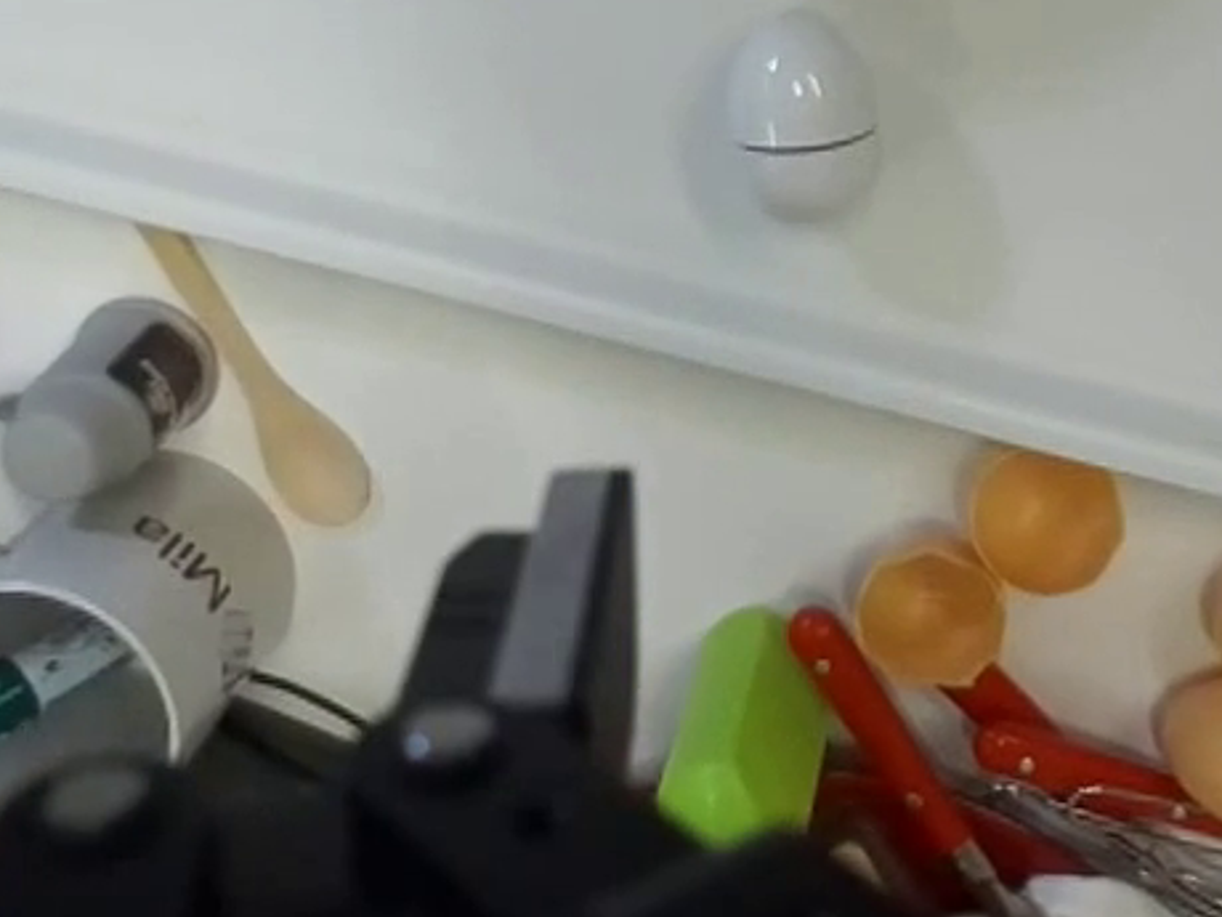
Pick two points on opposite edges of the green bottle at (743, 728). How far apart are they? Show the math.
Physical size ≈ 4.5 cm
Edge pixels: (678, 712), (827, 750)
Size in the image = √((827 − 678)² + (750 − 712)²) = 154 px
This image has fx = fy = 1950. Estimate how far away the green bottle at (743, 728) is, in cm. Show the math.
Depth = focal length × physical size / size in the image = 1950 × 4.5 / 154 = 57.0 cm
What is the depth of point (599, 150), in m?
0.552
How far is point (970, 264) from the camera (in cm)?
54.8
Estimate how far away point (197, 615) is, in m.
0.546
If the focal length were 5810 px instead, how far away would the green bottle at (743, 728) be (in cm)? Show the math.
Depth = focal length × physical size / size in the image = 5810 × 4.5 / 154 = 169.8 cm
